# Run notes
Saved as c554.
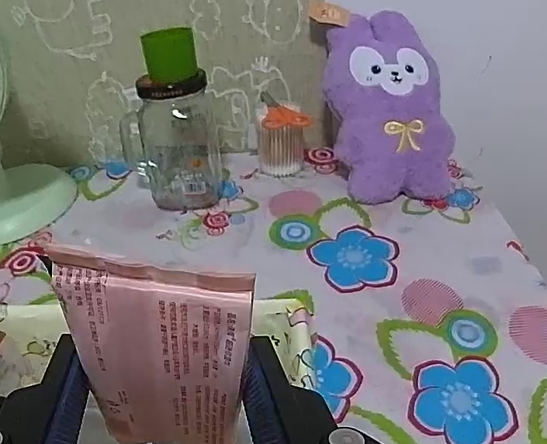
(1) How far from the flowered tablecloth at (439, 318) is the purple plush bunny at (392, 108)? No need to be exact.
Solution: 225 mm
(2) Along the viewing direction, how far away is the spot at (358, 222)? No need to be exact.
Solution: 480 mm
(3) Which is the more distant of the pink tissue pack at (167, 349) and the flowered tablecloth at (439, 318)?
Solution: the flowered tablecloth
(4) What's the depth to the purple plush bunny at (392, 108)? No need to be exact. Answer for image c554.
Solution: 483 mm
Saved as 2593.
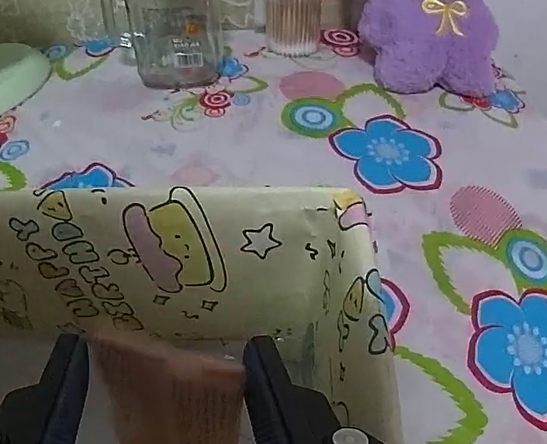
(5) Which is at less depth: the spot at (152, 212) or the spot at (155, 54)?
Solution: the spot at (152, 212)
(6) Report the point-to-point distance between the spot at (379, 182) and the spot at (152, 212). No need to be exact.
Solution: 197 mm
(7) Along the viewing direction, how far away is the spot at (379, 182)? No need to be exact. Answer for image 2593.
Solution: 318 mm
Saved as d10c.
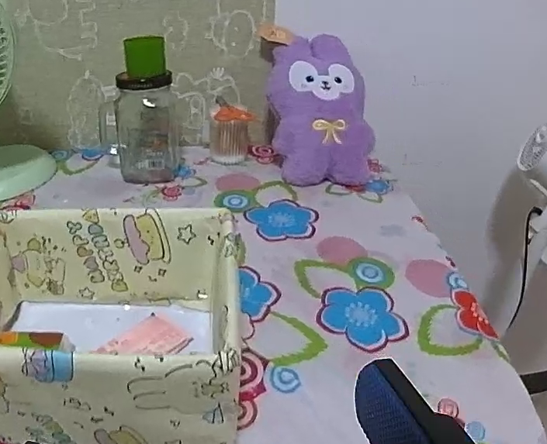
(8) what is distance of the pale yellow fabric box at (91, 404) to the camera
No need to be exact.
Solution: 230 mm
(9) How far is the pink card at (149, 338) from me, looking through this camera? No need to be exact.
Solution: 340 mm
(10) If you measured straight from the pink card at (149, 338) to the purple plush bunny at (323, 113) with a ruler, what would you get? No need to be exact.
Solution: 388 mm
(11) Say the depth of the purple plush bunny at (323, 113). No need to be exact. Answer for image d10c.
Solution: 611 mm
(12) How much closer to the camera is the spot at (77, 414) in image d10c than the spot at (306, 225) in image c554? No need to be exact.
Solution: 243 mm
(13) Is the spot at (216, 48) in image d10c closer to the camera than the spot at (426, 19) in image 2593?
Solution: nope
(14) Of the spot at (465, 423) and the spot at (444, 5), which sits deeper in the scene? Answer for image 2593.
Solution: the spot at (444, 5)
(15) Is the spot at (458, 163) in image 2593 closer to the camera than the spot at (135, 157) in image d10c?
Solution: yep
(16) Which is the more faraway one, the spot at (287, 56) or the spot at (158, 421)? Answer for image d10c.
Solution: the spot at (287, 56)
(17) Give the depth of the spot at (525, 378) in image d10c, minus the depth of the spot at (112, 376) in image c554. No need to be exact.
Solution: 1073 mm
